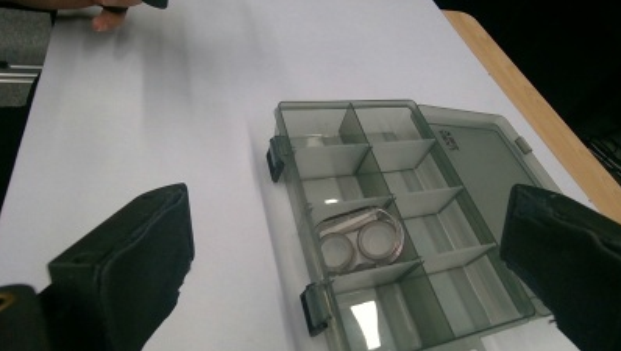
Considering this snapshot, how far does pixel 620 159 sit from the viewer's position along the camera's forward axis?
1415 mm

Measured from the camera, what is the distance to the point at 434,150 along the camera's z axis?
288 millimetres

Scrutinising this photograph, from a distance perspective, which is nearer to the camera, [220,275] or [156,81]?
[220,275]

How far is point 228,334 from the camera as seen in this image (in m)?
0.206

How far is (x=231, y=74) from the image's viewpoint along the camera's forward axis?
1.117 ft

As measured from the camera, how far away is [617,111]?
1.193 m

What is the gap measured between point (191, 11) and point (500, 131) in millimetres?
372

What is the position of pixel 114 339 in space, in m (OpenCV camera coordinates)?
(-0.035, 0.029, 0.060)

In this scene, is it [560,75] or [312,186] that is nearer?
[312,186]

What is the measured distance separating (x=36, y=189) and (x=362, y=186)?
23.6 cm

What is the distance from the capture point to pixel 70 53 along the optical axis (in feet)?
1.019

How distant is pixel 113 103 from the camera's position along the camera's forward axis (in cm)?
28.9

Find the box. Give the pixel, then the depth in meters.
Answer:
(393, 153), 0.285 meters

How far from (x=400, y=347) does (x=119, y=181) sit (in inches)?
8.98

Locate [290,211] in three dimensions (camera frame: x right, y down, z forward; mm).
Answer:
(-15, 28, 264)

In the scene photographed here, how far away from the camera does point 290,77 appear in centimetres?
35.7

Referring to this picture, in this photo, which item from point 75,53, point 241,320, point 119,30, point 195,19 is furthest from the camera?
point 195,19

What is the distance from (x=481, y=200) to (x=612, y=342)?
261mm

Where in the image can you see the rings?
[358, 242]
